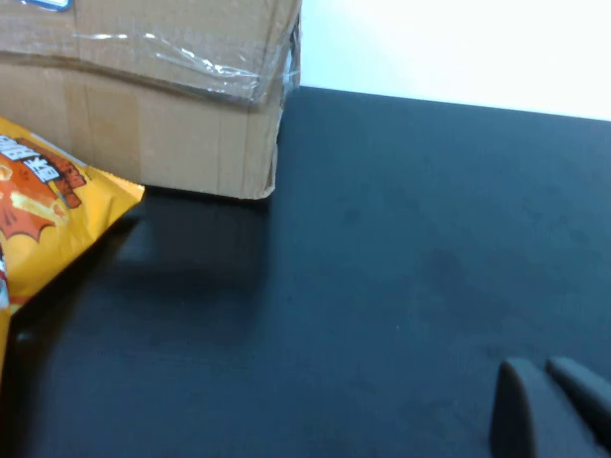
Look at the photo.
* **pixel [63, 39] vs pixel [209, 438] nearer:** pixel [209, 438]
* **which nearer pixel [310, 287] vs pixel [585, 220]:** pixel [310, 287]
* **viewer distance to pixel [536, 208]:** 553 mm
* **pixel [45, 177] range from camera:** 383 mm
* **d(pixel [209, 438], pixel [585, 220]):** 398 mm
